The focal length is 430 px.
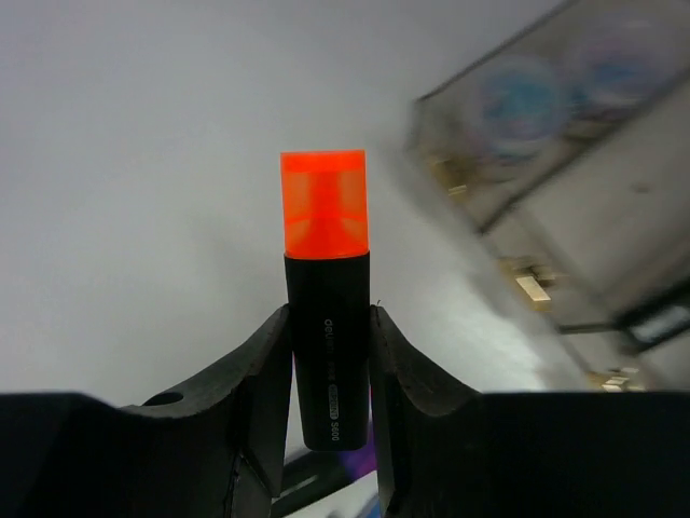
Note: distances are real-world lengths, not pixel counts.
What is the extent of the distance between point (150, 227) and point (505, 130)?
0.771 ft

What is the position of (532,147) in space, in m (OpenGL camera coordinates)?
(0.106, 0.066, -0.243)

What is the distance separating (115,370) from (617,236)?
0.338m

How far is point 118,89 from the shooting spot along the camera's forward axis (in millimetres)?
310

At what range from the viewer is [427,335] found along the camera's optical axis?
27.1 centimetres

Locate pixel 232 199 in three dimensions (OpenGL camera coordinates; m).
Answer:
(-0.078, 0.043, -0.291)

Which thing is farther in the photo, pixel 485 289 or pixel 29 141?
pixel 29 141

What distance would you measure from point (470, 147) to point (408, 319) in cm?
11.3

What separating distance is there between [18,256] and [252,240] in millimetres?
162

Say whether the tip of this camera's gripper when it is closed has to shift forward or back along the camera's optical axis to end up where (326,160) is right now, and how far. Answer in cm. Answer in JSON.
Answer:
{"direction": "back", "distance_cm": 2.1}

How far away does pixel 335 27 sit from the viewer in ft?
1.035

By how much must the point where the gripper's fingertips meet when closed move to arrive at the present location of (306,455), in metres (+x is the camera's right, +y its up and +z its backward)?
(-0.018, -0.094, -0.099)

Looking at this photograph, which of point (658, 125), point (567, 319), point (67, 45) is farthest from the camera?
point (67, 45)

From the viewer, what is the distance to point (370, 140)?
0.297 meters

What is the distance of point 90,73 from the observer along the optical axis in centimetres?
31.3

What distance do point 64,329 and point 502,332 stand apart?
28.5 centimetres

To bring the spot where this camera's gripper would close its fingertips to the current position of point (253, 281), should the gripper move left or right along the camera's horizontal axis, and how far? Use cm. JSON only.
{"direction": "left", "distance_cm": 5.6}

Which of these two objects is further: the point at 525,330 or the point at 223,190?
the point at 223,190

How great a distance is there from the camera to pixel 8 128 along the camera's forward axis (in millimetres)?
306

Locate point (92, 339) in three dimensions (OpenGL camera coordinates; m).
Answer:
(-0.166, -0.050, -0.275)

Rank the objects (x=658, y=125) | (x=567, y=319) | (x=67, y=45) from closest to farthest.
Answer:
1. (x=567, y=319)
2. (x=658, y=125)
3. (x=67, y=45)

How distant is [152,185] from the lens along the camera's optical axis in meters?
0.295

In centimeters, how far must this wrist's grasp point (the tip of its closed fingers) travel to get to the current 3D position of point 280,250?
14.2

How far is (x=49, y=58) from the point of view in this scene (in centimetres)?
31.7

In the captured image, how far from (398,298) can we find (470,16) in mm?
218

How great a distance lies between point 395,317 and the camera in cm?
27.3

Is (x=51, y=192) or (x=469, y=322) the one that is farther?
(x=51, y=192)
